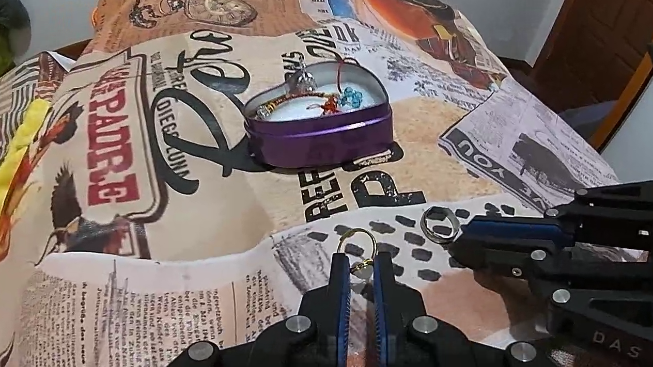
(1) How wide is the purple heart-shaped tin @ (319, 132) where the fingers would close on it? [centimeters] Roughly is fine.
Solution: That'd be about 10 cm.
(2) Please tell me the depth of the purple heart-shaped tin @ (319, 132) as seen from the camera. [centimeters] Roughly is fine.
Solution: Roughly 19 cm from the viewpoint.
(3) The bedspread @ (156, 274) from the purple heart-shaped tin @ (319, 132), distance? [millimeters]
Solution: They're about 126 mm apart.
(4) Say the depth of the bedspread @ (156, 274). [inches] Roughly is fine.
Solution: I'd say 6 in.
